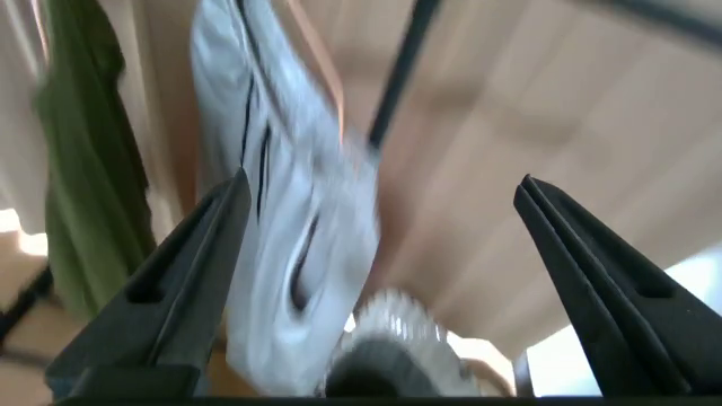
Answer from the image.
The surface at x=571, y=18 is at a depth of 50.0 centimetres.
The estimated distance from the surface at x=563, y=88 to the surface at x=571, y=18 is 11.9 centimetres.
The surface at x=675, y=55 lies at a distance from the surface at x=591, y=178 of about 27.6 centimetres.
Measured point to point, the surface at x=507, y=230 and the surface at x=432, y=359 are 39.9 centimetres apart.
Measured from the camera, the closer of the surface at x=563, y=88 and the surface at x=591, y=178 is the surface at x=563, y=88.
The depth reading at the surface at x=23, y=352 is 83.2 centimetres.
